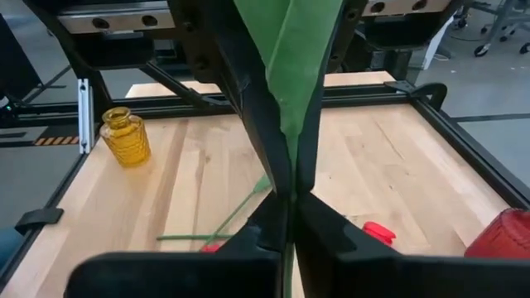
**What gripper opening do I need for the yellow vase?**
6.8 cm.

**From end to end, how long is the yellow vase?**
11.2 cm.

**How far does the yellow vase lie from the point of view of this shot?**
46.0 cm.

